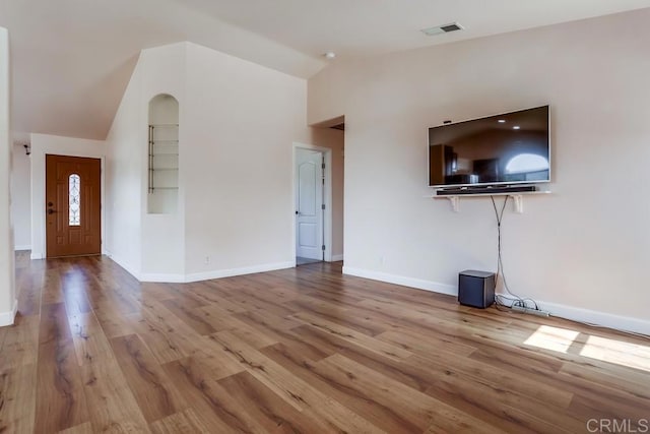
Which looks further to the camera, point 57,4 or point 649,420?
point 57,4

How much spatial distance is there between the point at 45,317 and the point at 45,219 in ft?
17.9

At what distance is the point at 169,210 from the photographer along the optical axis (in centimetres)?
500

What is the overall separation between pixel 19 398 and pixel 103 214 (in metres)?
7.21

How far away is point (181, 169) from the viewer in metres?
4.75

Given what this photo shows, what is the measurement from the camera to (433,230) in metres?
4.28

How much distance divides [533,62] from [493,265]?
2157 mm

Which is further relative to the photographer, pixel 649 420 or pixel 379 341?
pixel 379 341

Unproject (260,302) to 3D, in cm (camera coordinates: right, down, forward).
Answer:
(-73, 97, 379)

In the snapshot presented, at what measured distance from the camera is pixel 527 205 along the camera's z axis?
11.4 feet

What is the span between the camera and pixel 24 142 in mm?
8109

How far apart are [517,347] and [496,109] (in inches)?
98.0

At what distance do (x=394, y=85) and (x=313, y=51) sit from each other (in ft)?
4.21

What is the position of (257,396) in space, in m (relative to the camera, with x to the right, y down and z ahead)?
(-0.38, 1.02, 1.90)

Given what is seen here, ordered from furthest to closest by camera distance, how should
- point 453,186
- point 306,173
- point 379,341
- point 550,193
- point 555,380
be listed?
point 306,173 > point 453,186 > point 550,193 > point 379,341 > point 555,380

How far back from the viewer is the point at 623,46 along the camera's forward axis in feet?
9.59

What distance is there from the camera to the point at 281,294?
4.15m

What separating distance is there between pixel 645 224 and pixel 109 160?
9110 mm

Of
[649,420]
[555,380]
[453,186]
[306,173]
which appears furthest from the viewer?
[306,173]

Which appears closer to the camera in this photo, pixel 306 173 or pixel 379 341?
pixel 379 341

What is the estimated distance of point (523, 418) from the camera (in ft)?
5.68

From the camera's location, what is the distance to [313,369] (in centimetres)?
222

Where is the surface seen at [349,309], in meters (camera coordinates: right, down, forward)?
(0.26, 0.98, 3.55)
